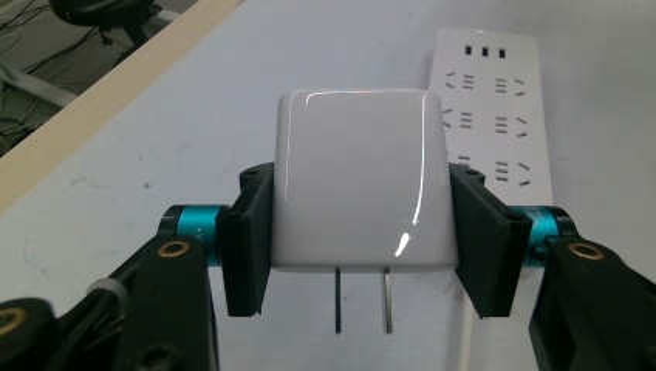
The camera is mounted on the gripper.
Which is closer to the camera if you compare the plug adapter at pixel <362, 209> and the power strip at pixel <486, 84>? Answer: the plug adapter
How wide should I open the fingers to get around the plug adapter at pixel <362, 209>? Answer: 1.9 in
